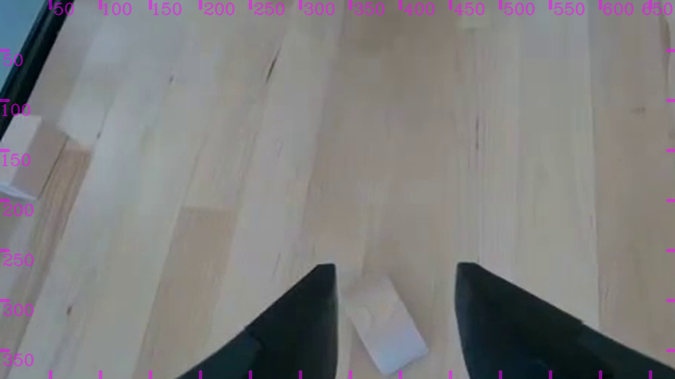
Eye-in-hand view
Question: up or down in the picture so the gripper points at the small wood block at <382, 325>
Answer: Head down to aim at the small wood block at <382, 325>.

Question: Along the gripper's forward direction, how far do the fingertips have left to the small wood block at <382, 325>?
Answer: 0.141m ahead.

